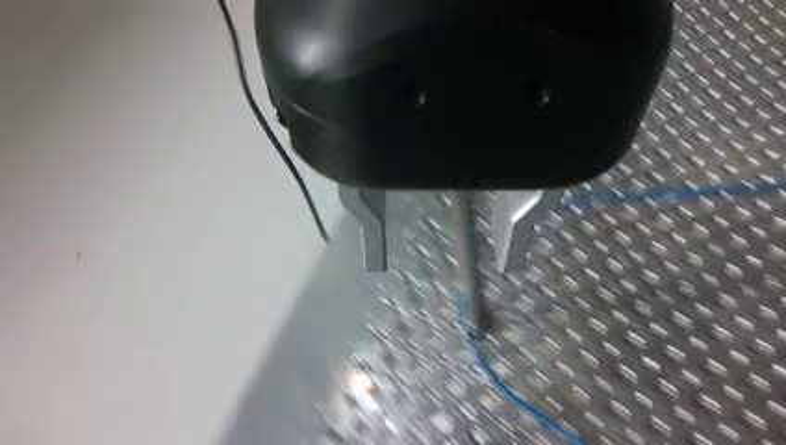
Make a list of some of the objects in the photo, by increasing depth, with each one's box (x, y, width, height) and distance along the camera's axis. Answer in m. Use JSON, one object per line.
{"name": "blue string", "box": [458, 299, 126, 146], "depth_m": 0.334}
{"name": "blue string", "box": [562, 180, 224, 28], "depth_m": 0.350}

